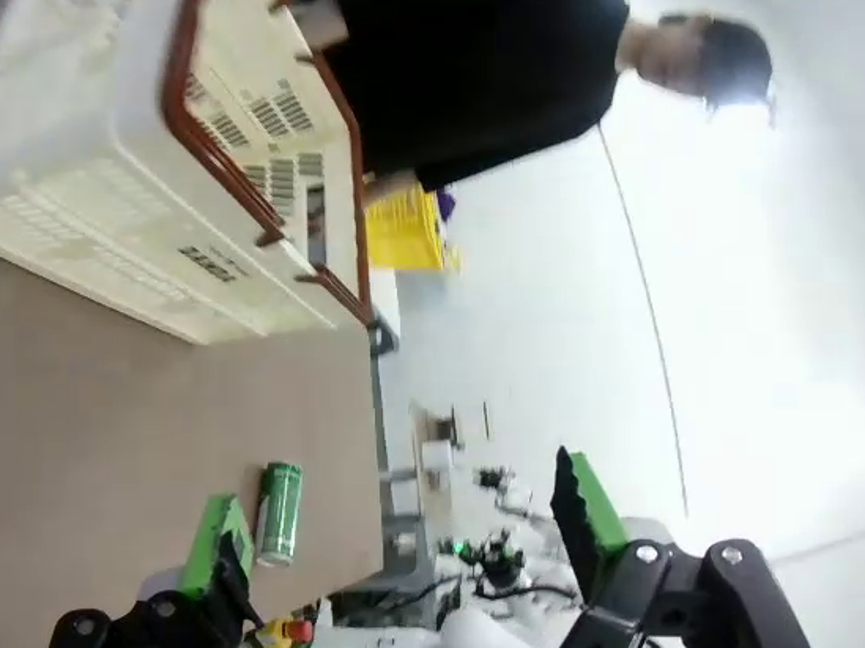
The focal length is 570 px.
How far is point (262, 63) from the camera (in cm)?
48.8
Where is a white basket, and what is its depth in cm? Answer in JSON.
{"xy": [70, 175], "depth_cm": 27.5}
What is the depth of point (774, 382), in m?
3.985
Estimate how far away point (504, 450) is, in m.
4.513
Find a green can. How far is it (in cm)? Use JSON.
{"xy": [282, 478], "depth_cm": 73.1}
